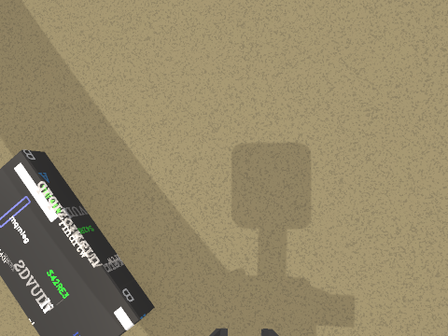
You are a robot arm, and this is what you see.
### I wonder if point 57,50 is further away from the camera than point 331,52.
yes

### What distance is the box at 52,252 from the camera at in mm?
214 mm

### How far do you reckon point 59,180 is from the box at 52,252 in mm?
45 mm

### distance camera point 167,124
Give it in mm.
224 mm

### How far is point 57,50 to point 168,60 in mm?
77 mm

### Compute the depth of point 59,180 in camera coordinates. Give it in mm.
231 mm

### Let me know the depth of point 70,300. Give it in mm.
211 mm

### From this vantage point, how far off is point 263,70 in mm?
213 mm

